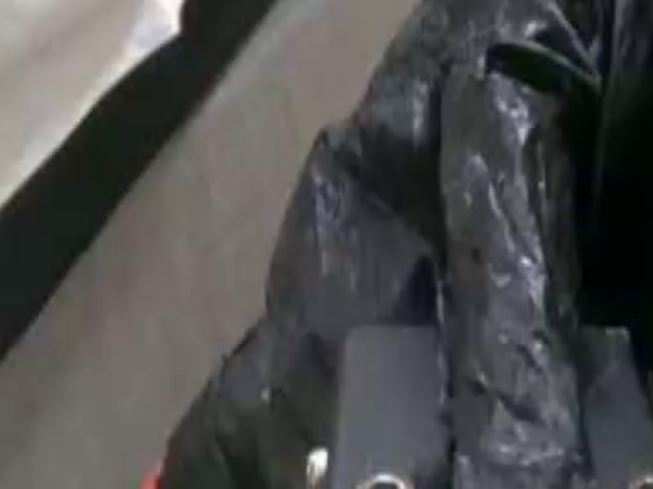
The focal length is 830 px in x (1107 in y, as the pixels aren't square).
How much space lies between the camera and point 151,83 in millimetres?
451

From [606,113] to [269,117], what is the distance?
45.5 cm

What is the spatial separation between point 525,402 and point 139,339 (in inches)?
16.40

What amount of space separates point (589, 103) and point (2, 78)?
0.241 metres

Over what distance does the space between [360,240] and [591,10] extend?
0.045 meters

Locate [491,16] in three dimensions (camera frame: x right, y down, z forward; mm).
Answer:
(25, -26, 122)

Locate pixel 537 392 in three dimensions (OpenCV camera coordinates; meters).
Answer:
(0.026, 0.014, 0.099)

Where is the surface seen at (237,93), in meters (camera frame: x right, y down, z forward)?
(-0.055, -0.071, 0.533)

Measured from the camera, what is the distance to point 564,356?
0.102 metres

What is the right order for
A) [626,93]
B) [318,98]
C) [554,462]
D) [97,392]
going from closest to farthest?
[554,462]
[626,93]
[97,392]
[318,98]

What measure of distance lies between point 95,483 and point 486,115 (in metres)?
0.416

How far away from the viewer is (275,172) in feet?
1.933

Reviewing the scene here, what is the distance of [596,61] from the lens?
0.401 feet

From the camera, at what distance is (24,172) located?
333 mm

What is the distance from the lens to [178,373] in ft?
1.758

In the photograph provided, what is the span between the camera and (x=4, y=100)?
308 millimetres

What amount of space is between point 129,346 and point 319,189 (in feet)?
1.195

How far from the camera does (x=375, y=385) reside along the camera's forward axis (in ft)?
0.368

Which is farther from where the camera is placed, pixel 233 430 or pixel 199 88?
pixel 199 88

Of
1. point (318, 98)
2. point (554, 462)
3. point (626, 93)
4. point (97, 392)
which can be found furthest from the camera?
point (318, 98)

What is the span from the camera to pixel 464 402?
0.101 meters

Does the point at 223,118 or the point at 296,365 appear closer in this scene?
the point at 296,365

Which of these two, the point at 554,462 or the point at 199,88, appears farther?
the point at 199,88
